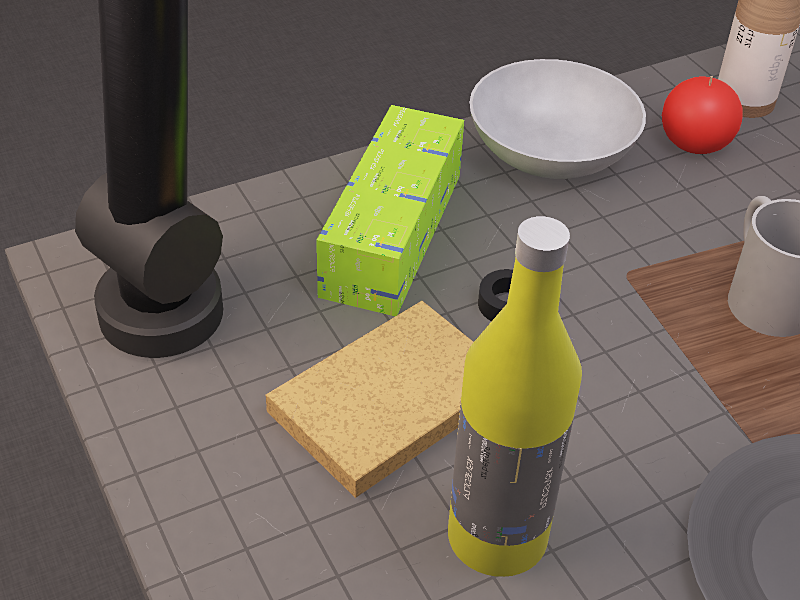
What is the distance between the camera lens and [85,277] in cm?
108.3

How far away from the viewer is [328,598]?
852mm

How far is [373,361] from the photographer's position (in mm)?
989

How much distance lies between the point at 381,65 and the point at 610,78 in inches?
53.37

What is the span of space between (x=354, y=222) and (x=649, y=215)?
1.036 feet

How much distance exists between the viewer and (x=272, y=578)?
2.830ft

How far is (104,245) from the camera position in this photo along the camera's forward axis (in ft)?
3.146

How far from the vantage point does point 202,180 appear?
2250 mm

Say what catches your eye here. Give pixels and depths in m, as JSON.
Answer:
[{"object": "box", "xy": [389, 211], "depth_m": 1.053}]

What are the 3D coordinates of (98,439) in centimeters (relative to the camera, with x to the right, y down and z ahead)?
(-24.2, 11.2, 94.9)

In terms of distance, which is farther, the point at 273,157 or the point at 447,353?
the point at 273,157

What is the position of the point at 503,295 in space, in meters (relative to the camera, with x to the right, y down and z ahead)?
(0.095, -0.004, 1.083)

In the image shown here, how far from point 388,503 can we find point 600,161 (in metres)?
0.427

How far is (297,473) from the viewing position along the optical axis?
3.056ft

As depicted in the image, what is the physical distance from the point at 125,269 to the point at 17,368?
103.1 centimetres

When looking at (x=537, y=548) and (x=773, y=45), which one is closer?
(x=537, y=548)

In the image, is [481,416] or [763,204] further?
[763,204]

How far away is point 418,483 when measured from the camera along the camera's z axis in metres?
0.928
